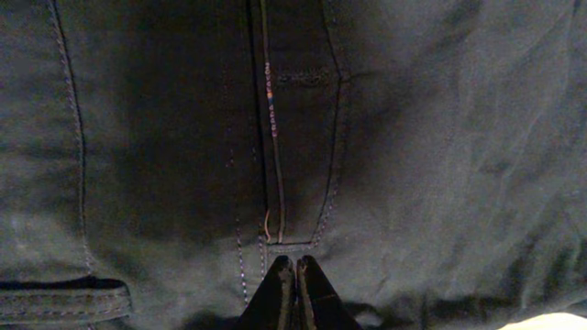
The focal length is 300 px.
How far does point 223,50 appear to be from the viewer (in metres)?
0.100

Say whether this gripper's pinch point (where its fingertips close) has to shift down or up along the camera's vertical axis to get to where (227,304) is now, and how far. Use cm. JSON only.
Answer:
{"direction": "down", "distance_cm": 2.0}

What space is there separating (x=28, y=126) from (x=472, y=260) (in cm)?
18.8

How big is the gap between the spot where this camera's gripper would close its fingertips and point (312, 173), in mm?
36

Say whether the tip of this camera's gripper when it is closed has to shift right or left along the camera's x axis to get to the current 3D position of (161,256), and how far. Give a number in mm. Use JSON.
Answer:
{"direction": "left", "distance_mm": 46}

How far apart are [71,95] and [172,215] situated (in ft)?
0.162

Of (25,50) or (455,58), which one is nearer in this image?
(25,50)

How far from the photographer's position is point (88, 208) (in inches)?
3.88

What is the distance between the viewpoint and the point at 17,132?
0.092 meters

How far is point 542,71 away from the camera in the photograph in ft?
0.443

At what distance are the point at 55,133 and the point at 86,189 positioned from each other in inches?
0.80

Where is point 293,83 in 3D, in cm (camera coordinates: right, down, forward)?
(-0.1, -2.9, 10.6)

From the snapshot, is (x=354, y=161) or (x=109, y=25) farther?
(x=354, y=161)

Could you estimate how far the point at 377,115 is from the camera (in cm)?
11.7

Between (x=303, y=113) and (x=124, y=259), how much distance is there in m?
0.080

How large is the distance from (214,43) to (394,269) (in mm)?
117

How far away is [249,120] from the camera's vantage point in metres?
0.105

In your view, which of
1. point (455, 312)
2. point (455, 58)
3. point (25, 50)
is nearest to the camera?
point (25, 50)

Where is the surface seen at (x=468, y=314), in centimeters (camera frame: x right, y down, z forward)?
(8.7, 7.6, 14.9)

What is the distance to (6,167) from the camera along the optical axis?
0.092 meters

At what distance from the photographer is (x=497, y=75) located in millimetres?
128

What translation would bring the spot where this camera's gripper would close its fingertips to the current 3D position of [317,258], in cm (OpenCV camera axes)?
(1.0, 0.4, 2.5)

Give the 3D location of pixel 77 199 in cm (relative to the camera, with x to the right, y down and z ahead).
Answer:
(-7.2, 1.1, 9.8)

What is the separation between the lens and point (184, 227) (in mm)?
104

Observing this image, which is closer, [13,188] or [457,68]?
[13,188]

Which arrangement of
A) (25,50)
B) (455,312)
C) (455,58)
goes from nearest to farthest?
(25,50), (455,58), (455,312)

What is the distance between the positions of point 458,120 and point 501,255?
0.077 meters
